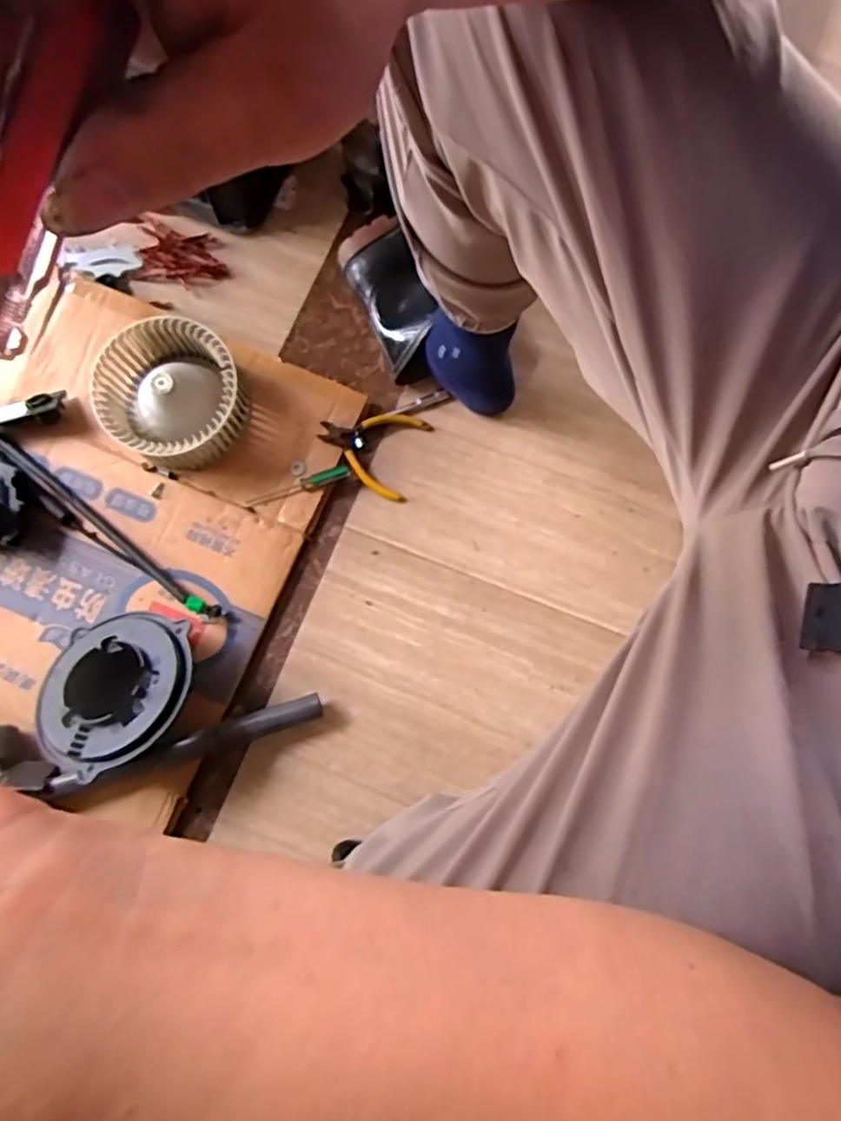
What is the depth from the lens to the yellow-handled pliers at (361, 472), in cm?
72.8
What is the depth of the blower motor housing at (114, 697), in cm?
62.8
